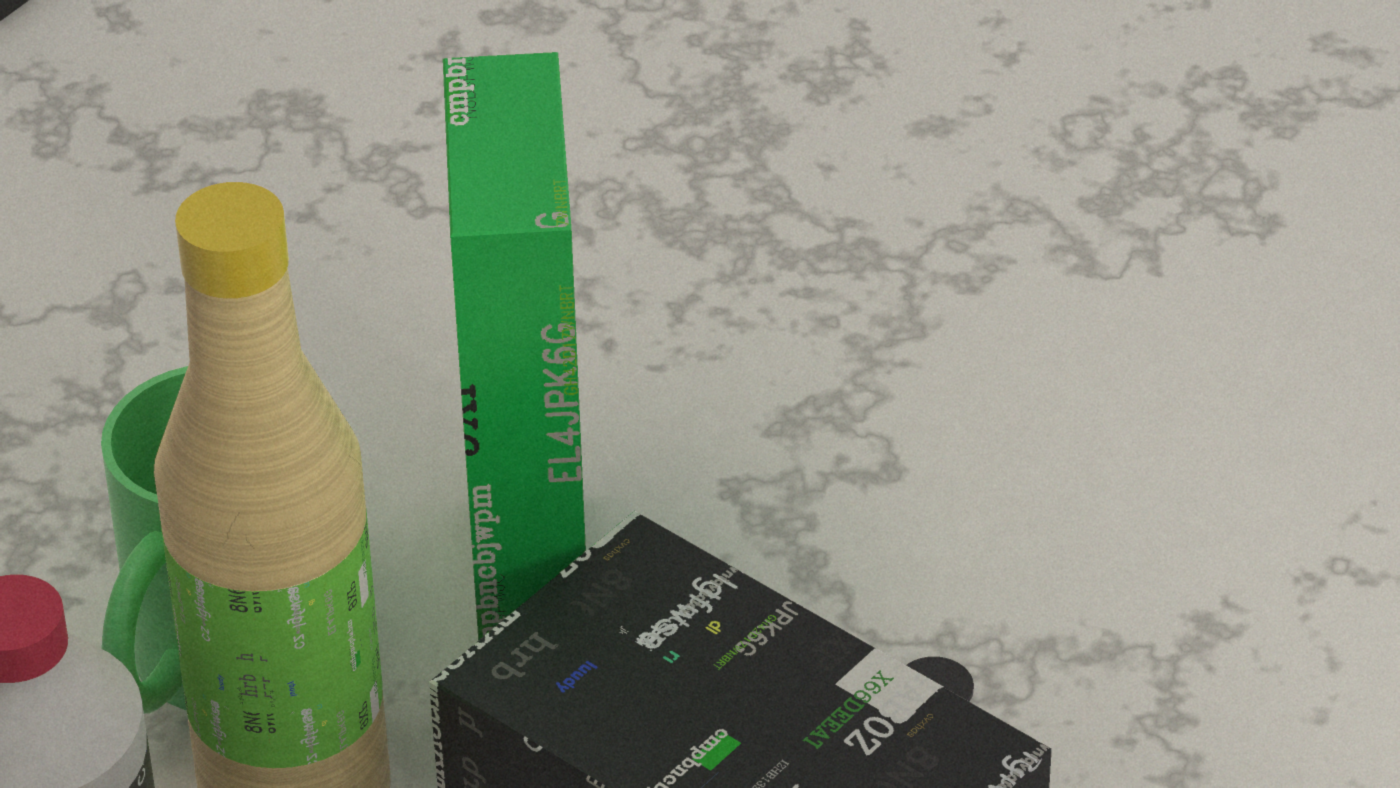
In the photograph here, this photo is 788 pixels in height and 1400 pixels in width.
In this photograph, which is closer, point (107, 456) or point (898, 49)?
point (107, 456)

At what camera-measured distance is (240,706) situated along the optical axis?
127.5cm

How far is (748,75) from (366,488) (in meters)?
0.26

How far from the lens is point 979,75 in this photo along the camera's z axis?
1599 mm

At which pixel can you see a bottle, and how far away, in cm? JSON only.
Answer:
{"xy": [265, 524], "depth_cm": 122.4}

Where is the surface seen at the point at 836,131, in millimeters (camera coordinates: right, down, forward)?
(50, -96, 1576)

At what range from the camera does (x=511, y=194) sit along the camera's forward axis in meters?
1.26

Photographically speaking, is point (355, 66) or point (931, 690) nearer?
point (931, 690)

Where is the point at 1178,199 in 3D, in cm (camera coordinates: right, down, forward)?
(17.2, -7.0, 154.4)

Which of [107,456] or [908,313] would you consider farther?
[908,313]

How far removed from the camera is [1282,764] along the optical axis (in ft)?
4.40

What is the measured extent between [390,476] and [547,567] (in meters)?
0.12

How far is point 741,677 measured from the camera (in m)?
1.29

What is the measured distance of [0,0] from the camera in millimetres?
1624

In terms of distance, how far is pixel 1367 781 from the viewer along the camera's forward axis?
1.33 m

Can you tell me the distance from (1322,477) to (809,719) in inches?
9.72

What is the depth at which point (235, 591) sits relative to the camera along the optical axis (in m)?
1.24
